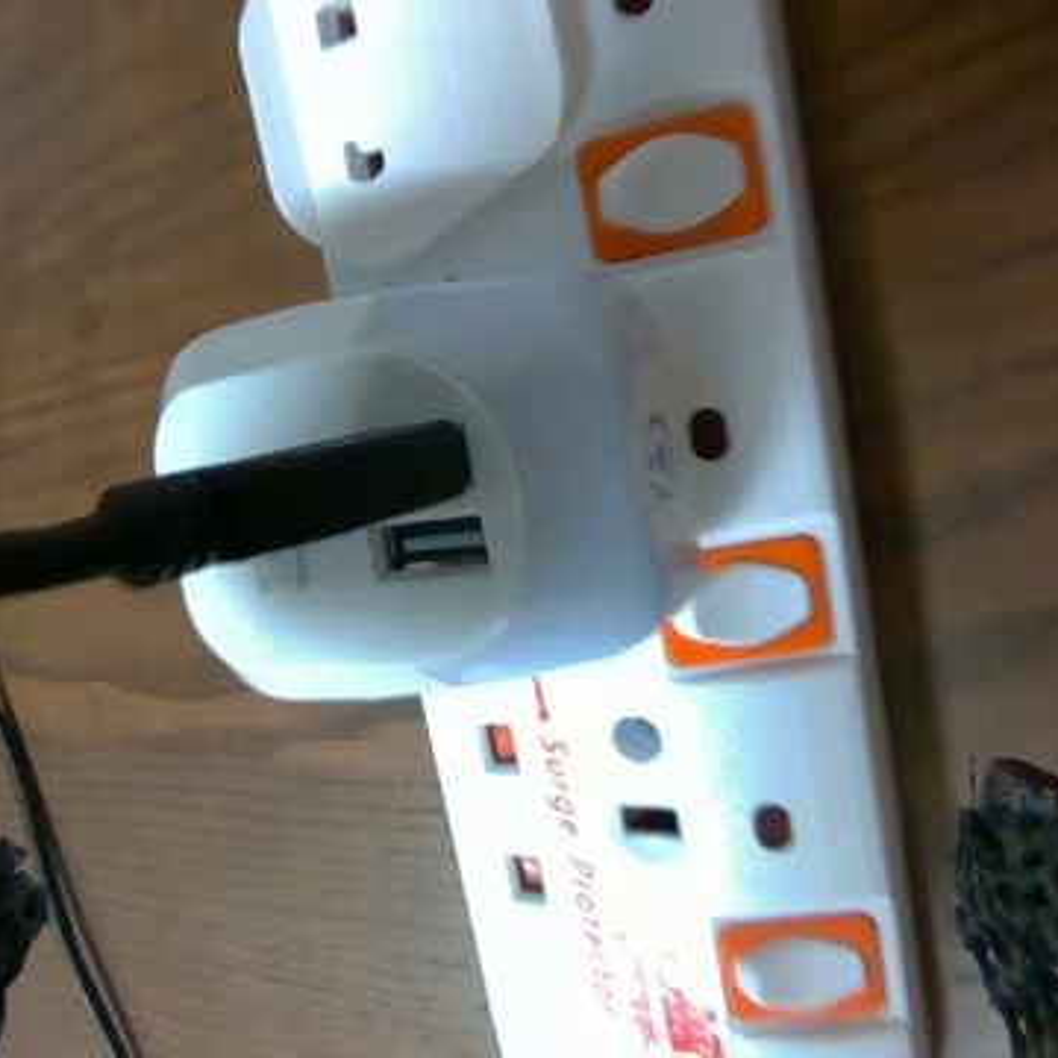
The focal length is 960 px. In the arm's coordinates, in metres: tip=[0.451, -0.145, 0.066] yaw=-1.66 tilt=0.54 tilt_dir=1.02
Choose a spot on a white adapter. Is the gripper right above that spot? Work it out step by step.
White adapter: pixel (504, 586)
Spot straight below the gripper: (608, 713)
Offset right in the picture ~ -0.001 m
Offset up in the picture ~ 0.026 m
Picture right, in the arm's axes = (cos(yaw), sin(yaw)) = (cos(-1.66), sin(-1.66)) = (-0.089, -0.996)
Picture up, in the arm's axes = (-sin(yaw), cos(yaw)) = (0.996, -0.089)
Move = offset right * picture right + offset up * picture up = -0.001 * (-0.089, -0.996) + 0.026 * (0.996, -0.089) = (0.026, -0.001) m
Goal = tip + move = (0.451, -0.145) + (0.026, -0.001) = (0.477, -0.146) m
Distance to move = sqrt(0.026**2 + (-0.001)**2) = 0.026 m
Lined up (within 0.02 m)? 0.026 >= 0.02, so no
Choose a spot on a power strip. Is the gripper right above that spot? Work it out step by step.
Power strip: pixel (509, 136)
Spot straight below the gripper: (608, 713)
Offset right in the picture ~ -0.014 m
Offset up in the picture ~ 0.077 m
Picture right, in the arm's axes = (cos(yaw), sin(yaw)) = (cos(-1.66), sin(-1.66)) = (-0.089, -0.996)
Picture up, in the arm's axes = (-sin(yaw), cos(yaw)) = (0.996, -0.089)
Move = offset right * picture right + offset up * picture up = -0.014 * (-0.089, -0.996) + 0.077 * (0.996, -0.089) = (0.078, 0.007) m
Goal = tip + move = (0.451, -0.145) + (0.078, 0.007) = (0.529, -0.138) m
Distance to move = sqrt(0.078**2 + 0.007**2) = 0.078 m
Lined up (within 0.02 m)? 0.078 >= 0.02, so no
